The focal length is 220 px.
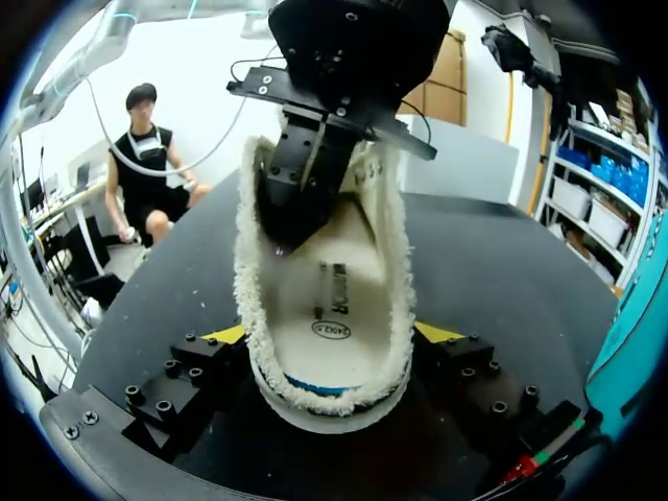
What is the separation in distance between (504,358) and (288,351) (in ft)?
0.446

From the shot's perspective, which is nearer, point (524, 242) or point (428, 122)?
point (524, 242)

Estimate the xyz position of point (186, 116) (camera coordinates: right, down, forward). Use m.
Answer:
(-1.098, -0.977, 1.153)

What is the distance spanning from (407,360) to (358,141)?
11.1cm

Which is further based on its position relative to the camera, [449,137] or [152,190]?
[152,190]

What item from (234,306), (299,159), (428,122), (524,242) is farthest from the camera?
(428,122)

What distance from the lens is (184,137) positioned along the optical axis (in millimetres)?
1240

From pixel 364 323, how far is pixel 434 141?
0.356 metres

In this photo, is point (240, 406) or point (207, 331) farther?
point (207, 331)

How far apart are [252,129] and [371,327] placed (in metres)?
1.597

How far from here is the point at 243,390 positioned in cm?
8.9

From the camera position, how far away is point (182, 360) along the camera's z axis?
2.44 inches

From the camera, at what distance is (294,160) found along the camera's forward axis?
0.116 meters

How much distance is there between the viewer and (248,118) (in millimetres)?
1262

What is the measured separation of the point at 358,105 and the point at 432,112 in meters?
1.573

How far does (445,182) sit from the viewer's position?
0.369 metres

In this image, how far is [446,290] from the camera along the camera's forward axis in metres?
0.161

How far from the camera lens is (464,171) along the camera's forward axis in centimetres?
35.8

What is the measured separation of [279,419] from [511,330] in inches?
6.55

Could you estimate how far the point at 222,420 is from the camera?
0.073m

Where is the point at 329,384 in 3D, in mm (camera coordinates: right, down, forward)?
(-2, 49, 69)

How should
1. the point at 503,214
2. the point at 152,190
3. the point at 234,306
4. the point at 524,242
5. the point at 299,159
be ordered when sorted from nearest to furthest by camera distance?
the point at 299,159 < the point at 234,306 < the point at 524,242 < the point at 503,214 < the point at 152,190

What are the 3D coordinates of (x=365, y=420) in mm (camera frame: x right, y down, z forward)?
(12, 66, 65)
